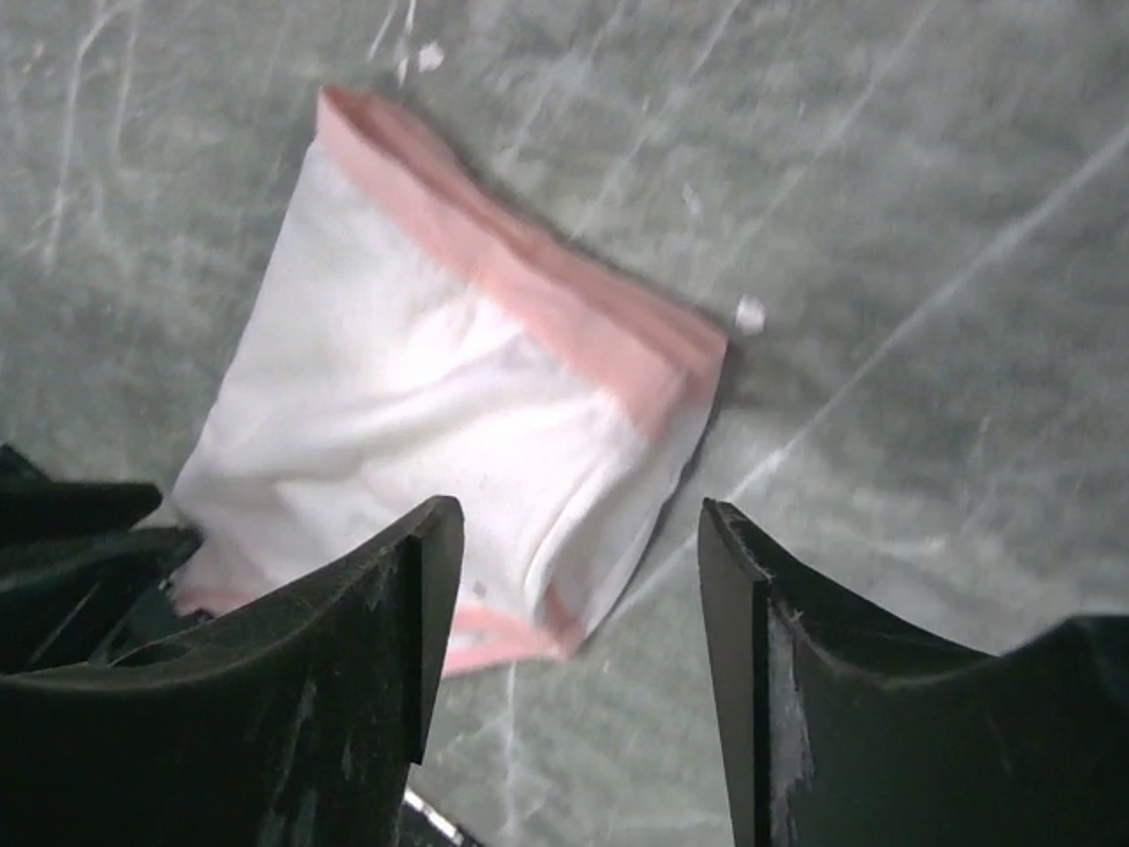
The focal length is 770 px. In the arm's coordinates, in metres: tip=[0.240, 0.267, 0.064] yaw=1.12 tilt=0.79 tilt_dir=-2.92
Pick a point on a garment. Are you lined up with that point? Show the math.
Garment: at (463, 366)
Going straight down, the gripper lands at: (693, 449)
Gap right in the picture ≈ -0.064 m
Gap up in the picture ≈ 0.016 m
Picture right, in the arm's axes = (cos(yaw), sin(yaw)) = (cos(1.12), sin(1.12)) = (0.436, 0.900)
Picture up, in the arm's axes = (-sin(yaw), cos(yaw)) = (-0.900, 0.436)
Move = gap right × picture right + gap up × picture up = -0.064 × (0.436, 0.900) + 0.016 × (-0.900, 0.436) = (-0.042, -0.051) m
New position = tip + move = (0.240, 0.267) + (-0.042, -0.051) = (0.198, 0.216) m
Length of the move = √((-0.042)² + (-0.051)²) = 0.066 m
Lined up (within 0.02 m)? 0.066 ≥ 0.02, so no
